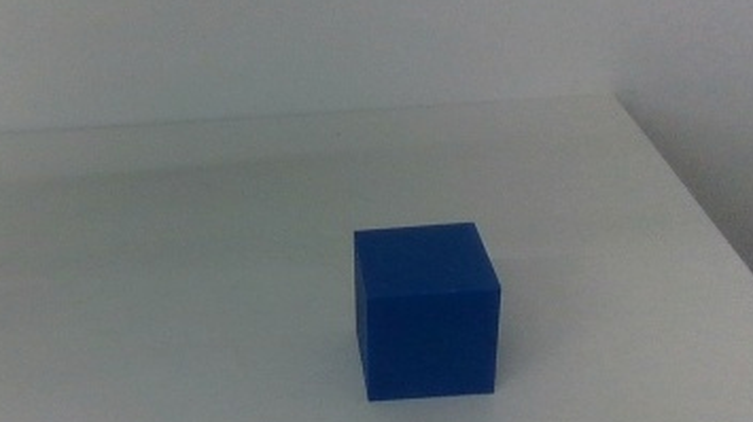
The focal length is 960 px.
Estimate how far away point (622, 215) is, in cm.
49.5
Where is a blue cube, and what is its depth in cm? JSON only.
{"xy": [429, 306], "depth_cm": 35.8}
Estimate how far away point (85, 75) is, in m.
0.622
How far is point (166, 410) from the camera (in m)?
0.387
